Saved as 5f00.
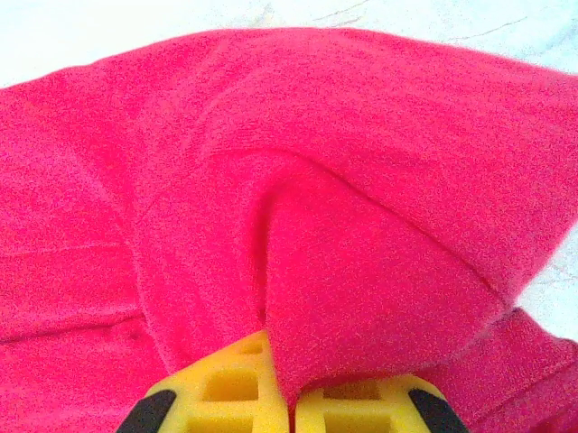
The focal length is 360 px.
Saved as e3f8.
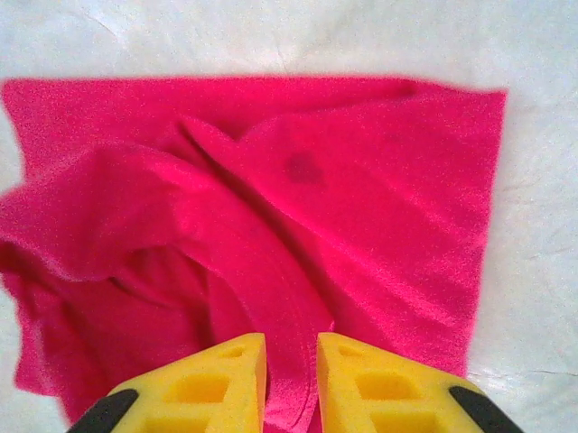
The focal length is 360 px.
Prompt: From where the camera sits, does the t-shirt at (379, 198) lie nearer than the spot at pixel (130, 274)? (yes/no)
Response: Yes.

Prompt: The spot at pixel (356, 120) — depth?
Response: It's about 149 millimeters away.

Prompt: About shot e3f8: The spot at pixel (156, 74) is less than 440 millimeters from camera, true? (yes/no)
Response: Yes.

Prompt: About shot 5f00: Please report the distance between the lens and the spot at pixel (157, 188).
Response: The depth is 180 millimeters.

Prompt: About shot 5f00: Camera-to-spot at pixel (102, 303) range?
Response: Roughly 210 millimeters.

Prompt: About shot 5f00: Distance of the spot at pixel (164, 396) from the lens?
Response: Depth: 62 millimeters.

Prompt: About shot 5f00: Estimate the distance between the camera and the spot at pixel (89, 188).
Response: Estimated at 203 millimeters.

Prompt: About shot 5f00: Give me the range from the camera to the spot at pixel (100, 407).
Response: Somewhere near 208 millimeters.

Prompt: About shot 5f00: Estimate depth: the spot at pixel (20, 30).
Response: 211 millimeters, roughly.

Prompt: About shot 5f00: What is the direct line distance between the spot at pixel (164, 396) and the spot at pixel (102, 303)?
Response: Close to 173 millimeters.

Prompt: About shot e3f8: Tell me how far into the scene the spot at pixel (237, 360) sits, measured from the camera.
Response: Close to 75 millimeters.

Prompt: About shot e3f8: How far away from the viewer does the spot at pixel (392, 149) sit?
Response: 146 millimeters or so.

